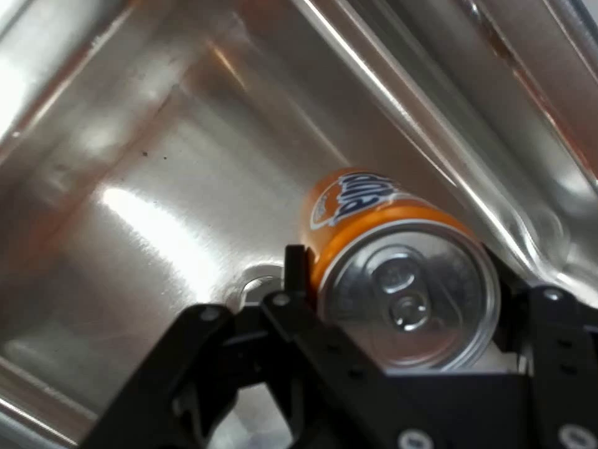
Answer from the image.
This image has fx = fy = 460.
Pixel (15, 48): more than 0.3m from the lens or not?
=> no
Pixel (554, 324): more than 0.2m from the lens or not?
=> no
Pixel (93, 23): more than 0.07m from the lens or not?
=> yes
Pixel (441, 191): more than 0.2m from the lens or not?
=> yes
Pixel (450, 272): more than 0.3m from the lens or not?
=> no
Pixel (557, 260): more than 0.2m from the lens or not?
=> yes
